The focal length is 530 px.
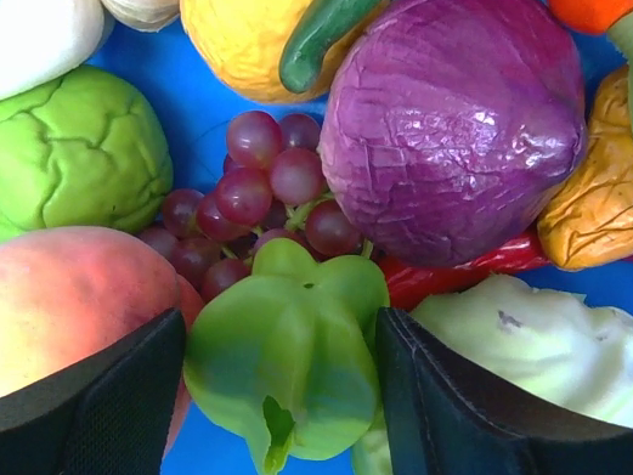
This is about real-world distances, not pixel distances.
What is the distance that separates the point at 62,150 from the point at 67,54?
3.0 cm

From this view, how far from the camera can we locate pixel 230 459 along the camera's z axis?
0.602ft

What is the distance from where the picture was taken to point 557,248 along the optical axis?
0.151 m

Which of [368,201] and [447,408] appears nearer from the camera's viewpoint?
[447,408]

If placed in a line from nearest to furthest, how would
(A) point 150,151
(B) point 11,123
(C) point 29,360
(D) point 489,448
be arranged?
1. (D) point 489,448
2. (C) point 29,360
3. (B) point 11,123
4. (A) point 150,151

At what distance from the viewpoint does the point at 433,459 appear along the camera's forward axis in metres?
0.087

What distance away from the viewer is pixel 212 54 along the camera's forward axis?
0.141 metres

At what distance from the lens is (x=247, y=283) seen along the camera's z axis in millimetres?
131

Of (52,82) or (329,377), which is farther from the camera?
(52,82)

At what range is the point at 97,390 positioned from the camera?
8.5cm

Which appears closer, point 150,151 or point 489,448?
point 489,448

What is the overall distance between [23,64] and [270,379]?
119mm

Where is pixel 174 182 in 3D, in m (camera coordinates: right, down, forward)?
(-0.057, -0.022, 0.211)

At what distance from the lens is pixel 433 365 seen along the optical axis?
0.323ft

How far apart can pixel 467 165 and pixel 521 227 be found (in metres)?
0.030

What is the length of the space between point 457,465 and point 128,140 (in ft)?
0.483

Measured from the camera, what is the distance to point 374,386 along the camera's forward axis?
0.421ft

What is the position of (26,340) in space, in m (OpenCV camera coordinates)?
(-0.070, 0.025, 0.123)

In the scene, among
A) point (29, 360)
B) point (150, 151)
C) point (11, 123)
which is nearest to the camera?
point (29, 360)

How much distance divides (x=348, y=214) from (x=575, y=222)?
6.4 centimetres

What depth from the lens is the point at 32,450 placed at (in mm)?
62

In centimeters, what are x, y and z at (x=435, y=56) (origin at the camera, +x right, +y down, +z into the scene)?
(2.7, -4.1, 12.0)

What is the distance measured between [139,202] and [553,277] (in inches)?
5.68
